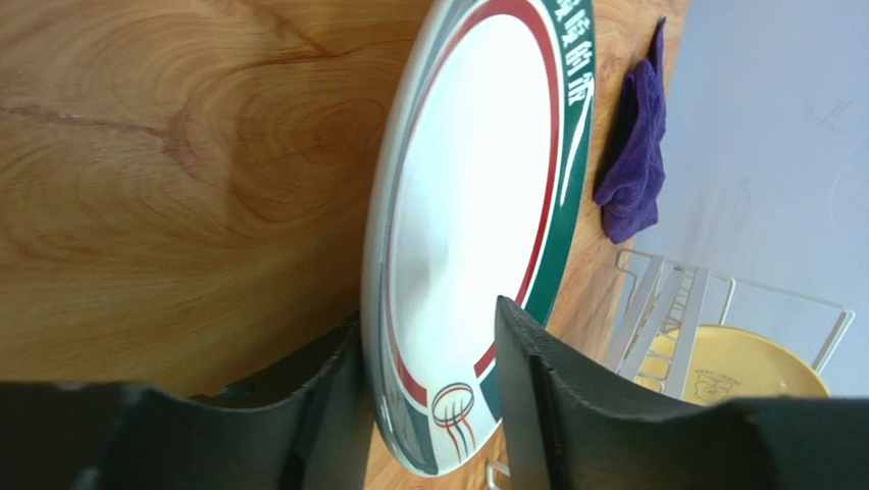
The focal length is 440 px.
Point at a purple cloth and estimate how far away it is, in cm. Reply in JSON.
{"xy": [625, 193], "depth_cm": 36.8}
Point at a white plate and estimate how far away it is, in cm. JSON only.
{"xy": [480, 167], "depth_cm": 16.5}
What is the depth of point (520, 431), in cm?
9.3
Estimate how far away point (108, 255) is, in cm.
7.8
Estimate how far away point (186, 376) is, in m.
0.098
